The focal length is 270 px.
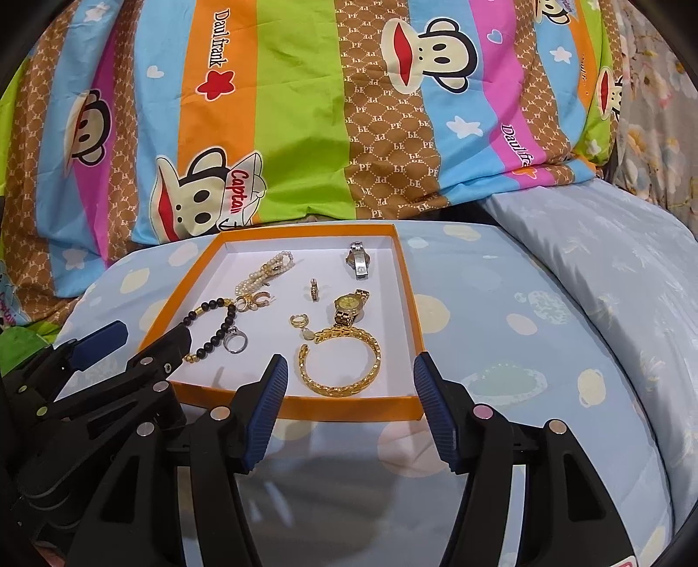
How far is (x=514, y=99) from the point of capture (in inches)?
14.45

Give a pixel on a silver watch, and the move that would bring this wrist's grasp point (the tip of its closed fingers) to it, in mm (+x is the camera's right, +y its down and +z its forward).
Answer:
(359,260), offset (7, -69, 133)

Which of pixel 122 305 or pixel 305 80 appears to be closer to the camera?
pixel 122 305

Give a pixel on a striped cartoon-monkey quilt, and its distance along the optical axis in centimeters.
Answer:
(349, 109), 36.3 centimeters

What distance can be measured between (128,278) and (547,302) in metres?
0.513

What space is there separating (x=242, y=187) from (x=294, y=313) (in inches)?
10.56

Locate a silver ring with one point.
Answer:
[236,340]

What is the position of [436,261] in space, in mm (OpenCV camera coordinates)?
(92, -34, 278)

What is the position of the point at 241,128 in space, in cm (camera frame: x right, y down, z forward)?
(-17.1, -25.8, 34.1)

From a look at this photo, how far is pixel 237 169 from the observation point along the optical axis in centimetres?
35.9

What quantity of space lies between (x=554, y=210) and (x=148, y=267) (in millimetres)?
593

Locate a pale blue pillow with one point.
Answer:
(611, 262)

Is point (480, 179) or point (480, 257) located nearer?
point (480, 257)

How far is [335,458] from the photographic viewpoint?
0.134 metres

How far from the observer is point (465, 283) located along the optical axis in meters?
0.249

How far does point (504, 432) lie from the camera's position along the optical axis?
0.204 feet

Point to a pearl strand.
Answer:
(266, 273)

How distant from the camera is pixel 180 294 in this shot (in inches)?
8.43

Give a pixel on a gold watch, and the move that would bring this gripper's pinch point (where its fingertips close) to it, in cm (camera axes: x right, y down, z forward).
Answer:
(349, 308), offset (-0.2, -2.5, 8.3)

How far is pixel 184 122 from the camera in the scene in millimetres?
309

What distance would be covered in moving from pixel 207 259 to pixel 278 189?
0.569 feet

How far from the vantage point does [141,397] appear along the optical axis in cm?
7.1

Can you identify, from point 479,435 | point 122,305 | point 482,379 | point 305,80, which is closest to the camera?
point 479,435
